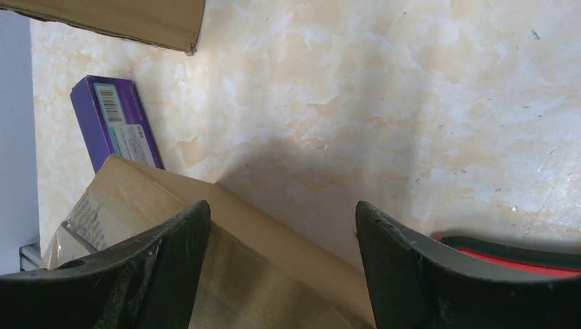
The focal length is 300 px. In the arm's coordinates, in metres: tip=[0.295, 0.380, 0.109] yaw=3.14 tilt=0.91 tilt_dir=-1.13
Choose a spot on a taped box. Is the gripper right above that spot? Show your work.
Taped box: at (277, 284)
Where the gripper would land: (342, 185)
Gap right in the image ≈ 0.008 m, ignoring height (the point only appears left of the landing spot because of the viewpoint)
Gap up in the image ≈ -0.030 m
Image right, in the arm's axes = (cos(yaw), sin(yaw)) = (cos(3.14), sin(3.14)) = (-1.000, 0.002)
Image up, in the arm's axes = (-sin(yaw), cos(yaw)) = (-0.002, -1.000)
Move = gap right × image right + gap up × image up = 0.008 × (-1.000, 0.002) + (-0.030) × (-0.002, -1.000) = (-0.008, 0.030) m
Goal = tip + move = (0.295, 0.380) + (-0.008, 0.030) = (0.287, 0.410) m
Length of the move = √((-0.008)² + 0.030²) = 0.031 m
Lined up (within 0.02 m)? 0.031 ≥ 0.02, so no
